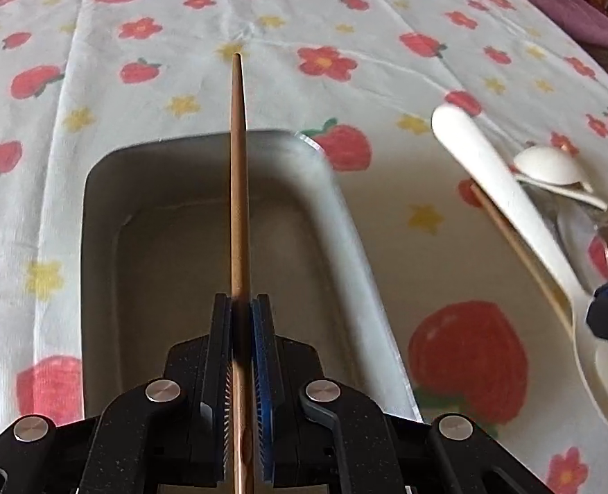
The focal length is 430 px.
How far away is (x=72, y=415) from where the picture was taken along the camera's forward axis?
0.17 metres

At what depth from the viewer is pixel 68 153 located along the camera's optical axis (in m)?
0.26

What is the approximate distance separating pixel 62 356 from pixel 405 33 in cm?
42.8

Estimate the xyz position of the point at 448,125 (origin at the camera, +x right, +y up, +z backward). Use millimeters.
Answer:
(53, 42, -145)

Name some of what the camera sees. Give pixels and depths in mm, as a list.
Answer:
- rectangular metal tray (339, 216): 203 mm

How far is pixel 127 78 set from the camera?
31.1cm

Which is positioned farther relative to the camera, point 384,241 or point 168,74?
point 168,74

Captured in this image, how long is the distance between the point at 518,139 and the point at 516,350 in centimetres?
19.6

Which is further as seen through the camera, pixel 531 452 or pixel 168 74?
pixel 168 74

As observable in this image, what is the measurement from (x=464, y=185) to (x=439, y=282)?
87mm

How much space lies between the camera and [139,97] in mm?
299

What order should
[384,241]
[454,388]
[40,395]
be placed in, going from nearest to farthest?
1. [40,395]
2. [454,388]
3. [384,241]

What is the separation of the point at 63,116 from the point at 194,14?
18.7 cm

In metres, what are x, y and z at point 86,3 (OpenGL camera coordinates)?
(-0.242, 0.275, -0.380)

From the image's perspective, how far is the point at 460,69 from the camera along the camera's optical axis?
381mm

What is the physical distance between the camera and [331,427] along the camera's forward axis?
3.06 inches

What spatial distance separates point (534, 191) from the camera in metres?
0.30

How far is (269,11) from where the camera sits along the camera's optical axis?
39.6 cm
